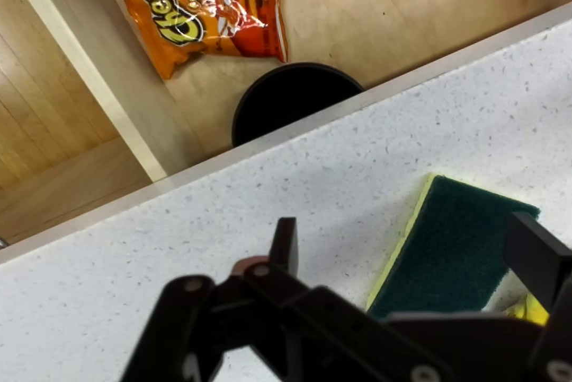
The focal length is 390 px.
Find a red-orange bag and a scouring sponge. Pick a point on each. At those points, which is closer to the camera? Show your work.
Red-orange bag: at (187, 27), depth ≈ 30.6 cm
Scouring sponge: at (444, 272), depth ≈ 24.8 cm
Depths: 24.8 < 30.6
Closer to the camera: scouring sponge
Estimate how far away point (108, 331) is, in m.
0.27
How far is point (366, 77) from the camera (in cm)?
35.3
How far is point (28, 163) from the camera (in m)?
1.09
